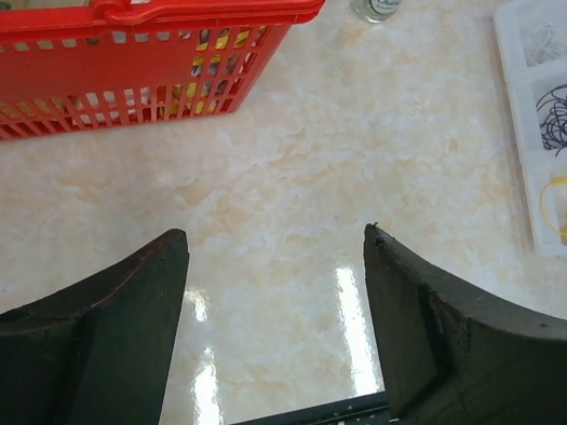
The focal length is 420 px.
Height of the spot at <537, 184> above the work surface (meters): 0.037
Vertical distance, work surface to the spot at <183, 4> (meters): 0.244
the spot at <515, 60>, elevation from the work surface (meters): 0.038
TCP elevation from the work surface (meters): 0.323
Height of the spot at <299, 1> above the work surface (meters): 0.241
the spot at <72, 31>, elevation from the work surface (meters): 0.229
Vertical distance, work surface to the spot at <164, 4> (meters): 0.245
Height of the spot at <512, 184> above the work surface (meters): 0.000
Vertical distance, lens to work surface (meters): 0.469
